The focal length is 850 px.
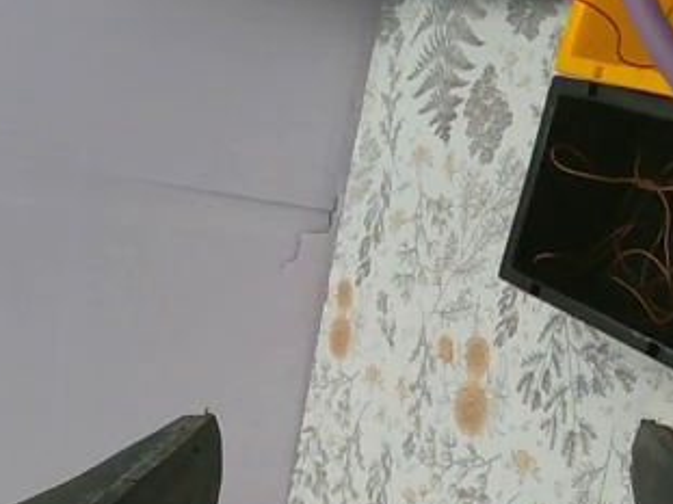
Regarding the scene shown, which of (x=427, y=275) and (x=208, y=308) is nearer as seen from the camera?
(x=427, y=275)

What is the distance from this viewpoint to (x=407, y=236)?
717 millimetres

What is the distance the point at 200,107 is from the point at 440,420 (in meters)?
0.33

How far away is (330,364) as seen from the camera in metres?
0.81

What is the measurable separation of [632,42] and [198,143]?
0.40 metres

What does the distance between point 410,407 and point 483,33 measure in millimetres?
301

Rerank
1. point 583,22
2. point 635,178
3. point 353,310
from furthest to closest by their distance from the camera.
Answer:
point 353,310 > point 635,178 > point 583,22

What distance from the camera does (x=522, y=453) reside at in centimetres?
57.4

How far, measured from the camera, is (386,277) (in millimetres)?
742

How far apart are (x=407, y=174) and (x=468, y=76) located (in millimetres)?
100

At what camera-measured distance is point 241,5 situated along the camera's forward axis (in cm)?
75.0

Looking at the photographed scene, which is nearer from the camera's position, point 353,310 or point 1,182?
point 1,182

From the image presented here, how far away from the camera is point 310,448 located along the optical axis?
83.0cm

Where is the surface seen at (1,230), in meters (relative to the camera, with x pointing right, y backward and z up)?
(-0.260, -0.701, 0.015)

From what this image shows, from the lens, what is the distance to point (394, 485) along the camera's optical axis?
2.300 feet

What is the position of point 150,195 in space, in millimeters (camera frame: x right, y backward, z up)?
(-155, -748, 46)

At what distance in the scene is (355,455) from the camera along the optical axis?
2.483 ft

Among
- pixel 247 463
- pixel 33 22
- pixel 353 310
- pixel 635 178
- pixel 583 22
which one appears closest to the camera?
pixel 583 22

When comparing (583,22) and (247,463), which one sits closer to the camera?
(583,22)

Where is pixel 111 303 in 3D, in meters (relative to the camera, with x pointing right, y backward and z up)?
(-0.190, -0.752, -0.046)

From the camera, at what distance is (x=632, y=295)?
46.5 cm

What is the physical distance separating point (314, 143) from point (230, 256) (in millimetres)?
129

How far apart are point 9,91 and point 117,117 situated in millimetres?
81
